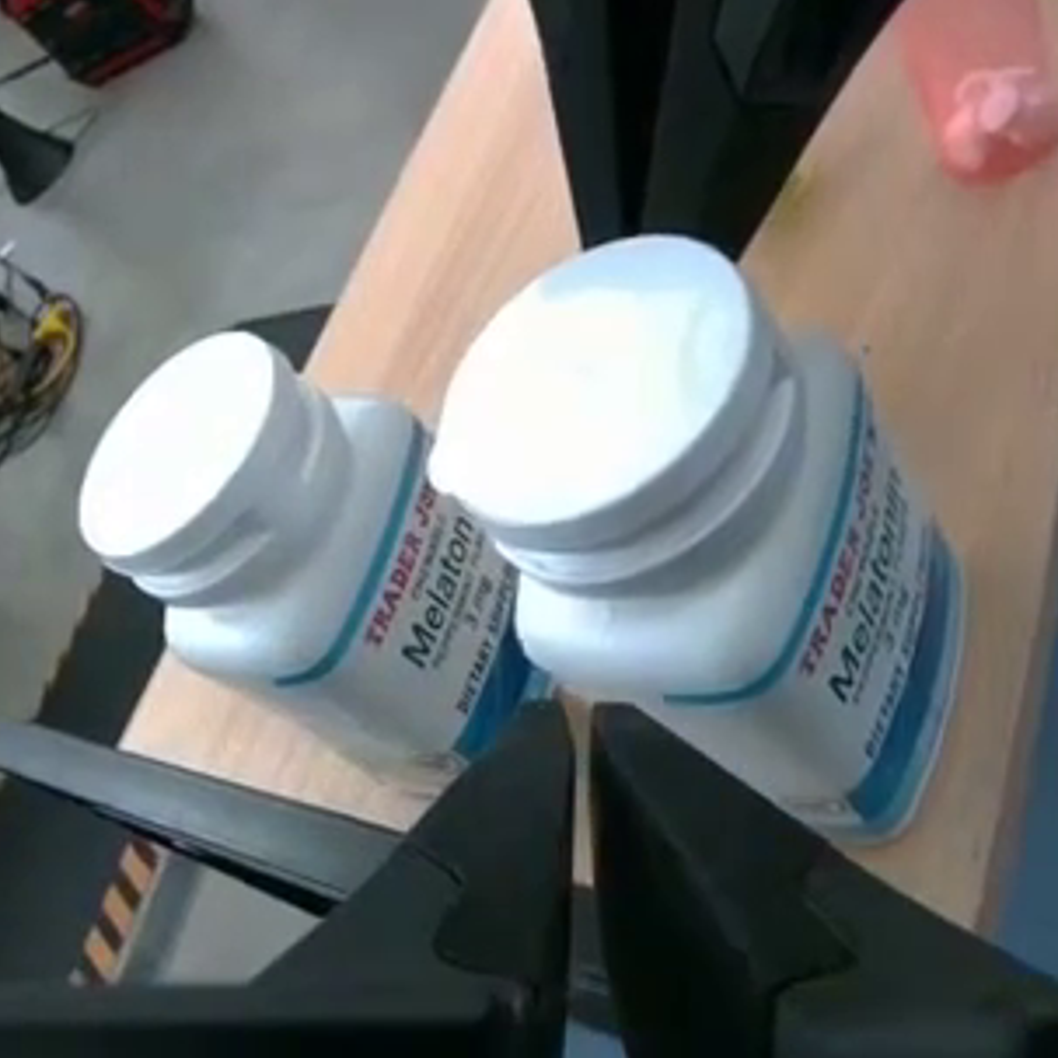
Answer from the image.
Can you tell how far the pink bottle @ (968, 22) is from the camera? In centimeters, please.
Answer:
It's roughly 19.2 cm from the lens.
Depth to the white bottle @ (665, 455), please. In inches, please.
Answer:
The depth is 4.3 in.
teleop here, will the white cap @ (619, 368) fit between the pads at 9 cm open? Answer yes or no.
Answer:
yes
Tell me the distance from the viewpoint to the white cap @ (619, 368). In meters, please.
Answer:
The camera is 0.120 m from the white cap @ (619, 368).
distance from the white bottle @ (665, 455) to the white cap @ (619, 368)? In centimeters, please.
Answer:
roughly 1.4 cm
